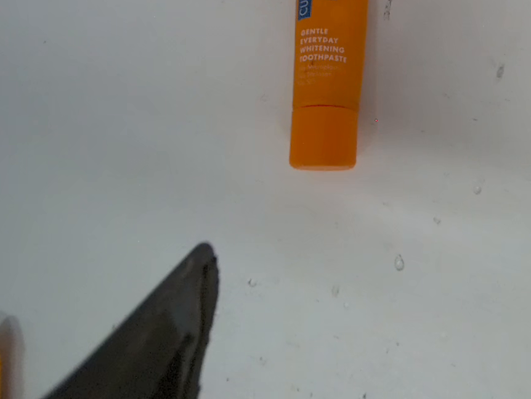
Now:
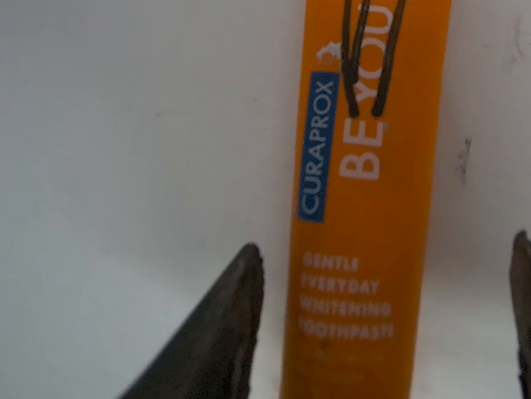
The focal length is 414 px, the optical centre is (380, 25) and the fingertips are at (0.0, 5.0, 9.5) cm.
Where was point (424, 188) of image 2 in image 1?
[361, 5]
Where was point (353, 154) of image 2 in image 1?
out of view
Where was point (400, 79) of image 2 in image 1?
out of view
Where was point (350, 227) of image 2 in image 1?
[323, 18]
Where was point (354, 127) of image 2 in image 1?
out of view
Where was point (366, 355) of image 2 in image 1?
[333, 66]
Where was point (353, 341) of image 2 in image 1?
[326, 60]
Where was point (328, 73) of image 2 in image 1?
out of view
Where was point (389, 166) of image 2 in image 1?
out of view
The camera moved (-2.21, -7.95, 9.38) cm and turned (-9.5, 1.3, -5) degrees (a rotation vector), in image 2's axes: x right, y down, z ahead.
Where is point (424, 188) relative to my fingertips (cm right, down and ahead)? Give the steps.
Same point in image 1: (361, 5)
Lens distortion: small
With the camera's turn undone = (361, 5) rotated by (9.5, -1.3, 5) degrees = (356, -67)
Disparity in y = -67 − 188 = -255 px
Pixels from centre = -67 − 25 = -92 px
Depth = (focal length × move down − pixels from centre × move ahead) / disparity = (414 × (-7.95) − (-92) × 9.38) / (-255) = (-3291.3 − (-862.96)) / (-255) = -2428.34 / (-255) = 9.5 cm
Right of the camera ≈ 1.0 cm
Down from the camera ≈ 3.5 cm
From the fingertips = (right, down, depth) − fingertips = (1.0, 3.5, 9.5) − (0.0, 5.0, 9.5) = (1.0, -1.5, 0.0) cm
Between the fingers? maybe
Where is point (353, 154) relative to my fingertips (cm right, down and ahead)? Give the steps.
Same point in image 1: out of view, so can't triangulate
Depth by eye ≈ 9.8 cm
Right of the camera ≈ -0.6 cm
Down from the camera ≈ 2.8 cm
From the fingertips = (right, down, depth) − fingertips = (-0.6, 2.8, 9.8) − (0.0, 5.0, 9.5) = (-0.6, -2.2, 0.3) cm
Between the fingers? no
